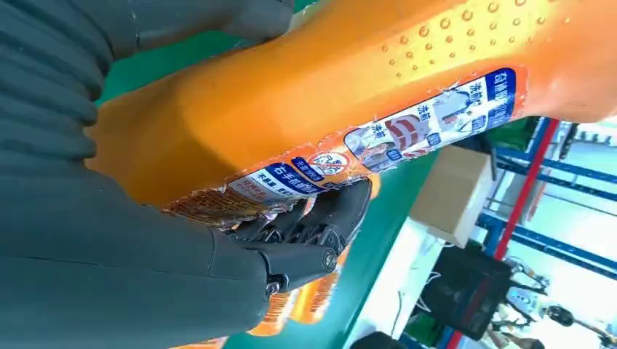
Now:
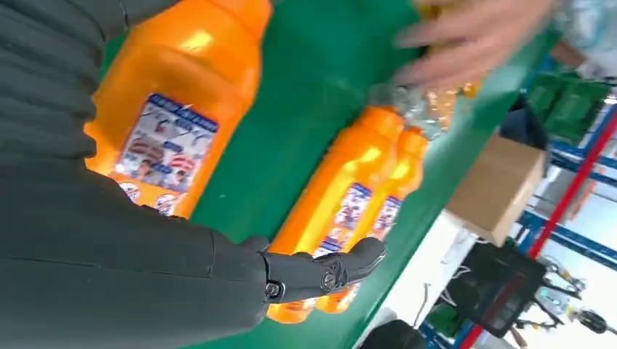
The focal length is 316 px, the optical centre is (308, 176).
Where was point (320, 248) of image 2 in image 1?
hidden
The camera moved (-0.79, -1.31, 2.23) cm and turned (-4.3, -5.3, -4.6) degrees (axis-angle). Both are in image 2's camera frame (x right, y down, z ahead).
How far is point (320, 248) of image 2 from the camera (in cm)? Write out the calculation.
Same point in image 1: hidden, so can't triangulate
Estimated depth: about 35.1 cm
